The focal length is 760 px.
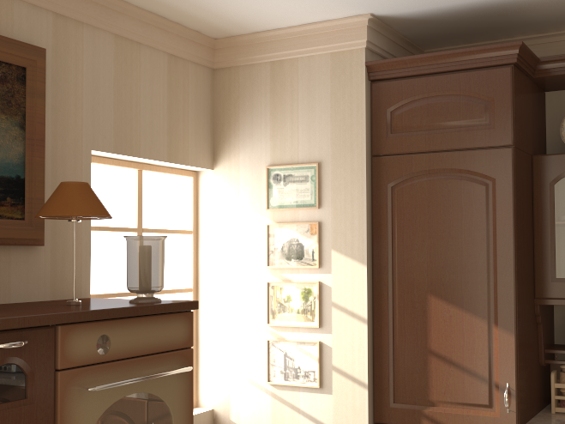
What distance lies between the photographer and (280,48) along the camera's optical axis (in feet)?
11.1

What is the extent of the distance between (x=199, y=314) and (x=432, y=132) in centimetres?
138

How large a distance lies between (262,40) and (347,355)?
4.72 ft

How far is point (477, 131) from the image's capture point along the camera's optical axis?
9.72ft

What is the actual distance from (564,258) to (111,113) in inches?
75.1

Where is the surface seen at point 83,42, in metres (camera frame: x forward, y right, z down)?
(2.91, -0.74, -0.63)

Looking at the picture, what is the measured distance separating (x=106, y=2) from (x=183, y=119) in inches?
24.3

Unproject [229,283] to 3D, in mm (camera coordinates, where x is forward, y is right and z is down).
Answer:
(3497, -241, 328)

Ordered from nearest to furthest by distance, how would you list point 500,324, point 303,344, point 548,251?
1. point 500,324
2. point 548,251
3. point 303,344

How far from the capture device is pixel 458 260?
2.98 metres

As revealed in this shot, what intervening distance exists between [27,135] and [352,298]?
1.41 m

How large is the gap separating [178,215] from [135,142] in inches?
24.6

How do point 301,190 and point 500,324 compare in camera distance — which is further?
point 301,190

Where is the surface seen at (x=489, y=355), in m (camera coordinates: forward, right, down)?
(2.90, 0.80, 0.56)

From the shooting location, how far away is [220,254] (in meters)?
3.53

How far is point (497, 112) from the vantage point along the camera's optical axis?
2.92 meters

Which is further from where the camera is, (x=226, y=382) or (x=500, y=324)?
(x=226, y=382)

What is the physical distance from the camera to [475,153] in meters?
2.96

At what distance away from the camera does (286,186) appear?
132 inches

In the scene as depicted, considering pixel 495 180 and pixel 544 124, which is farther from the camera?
pixel 544 124

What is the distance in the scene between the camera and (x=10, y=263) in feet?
8.50

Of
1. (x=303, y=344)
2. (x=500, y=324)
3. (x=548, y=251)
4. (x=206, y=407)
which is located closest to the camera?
(x=500, y=324)

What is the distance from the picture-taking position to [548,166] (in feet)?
10.2
